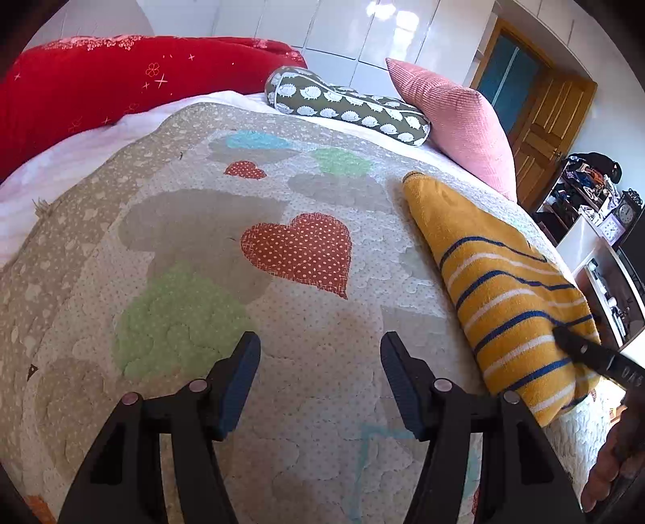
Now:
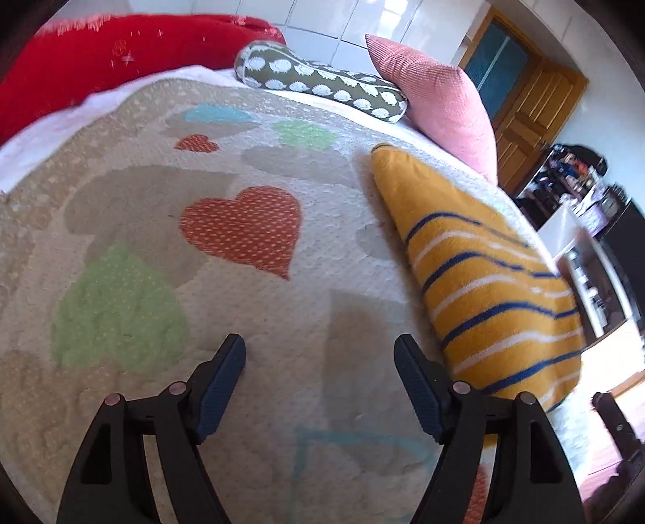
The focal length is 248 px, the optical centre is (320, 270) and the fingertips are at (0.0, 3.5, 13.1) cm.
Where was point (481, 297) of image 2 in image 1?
[505, 309]
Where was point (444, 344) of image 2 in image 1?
[475, 352]
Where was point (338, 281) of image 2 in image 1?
[387, 299]
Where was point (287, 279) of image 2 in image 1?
[345, 297]
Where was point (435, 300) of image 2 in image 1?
[467, 315]
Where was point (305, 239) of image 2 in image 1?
[356, 262]
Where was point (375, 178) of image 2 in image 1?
[409, 205]
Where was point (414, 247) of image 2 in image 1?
[447, 268]
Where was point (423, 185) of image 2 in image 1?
[452, 211]
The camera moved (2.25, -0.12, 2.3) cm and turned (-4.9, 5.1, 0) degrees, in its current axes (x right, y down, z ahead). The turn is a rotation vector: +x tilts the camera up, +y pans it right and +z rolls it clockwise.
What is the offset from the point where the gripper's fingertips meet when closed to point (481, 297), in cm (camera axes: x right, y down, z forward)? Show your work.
Match in image 1: (505, 309)
Lens distortion: too large to triangulate
Depth ~ 12.6 cm
Right of the camera ~ 9.7 cm
Down from the camera ~ 1.6 cm
From the fingertips = (right, down, depth) - fingertips = (9.7, 1.6, 12.6) - (0.0, 3.5, 13.1) = (9.7, -1.9, -0.5) cm
Between the fingers? no
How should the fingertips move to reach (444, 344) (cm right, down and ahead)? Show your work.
Match in image 1: (475, 352)
Lens distortion: too large to triangulate
Depth ~ 14.0 cm
Right of the camera ~ 7.9 cm
Down from the camera ~ 4.7 cm
From the fingertips = (right, down, depth) - fingertips = (7.9, 4.7, 14.0) - (0.0, 3.5, 13.1) = (7.9, 1.2, 0.9) cm
Between the fingers? no
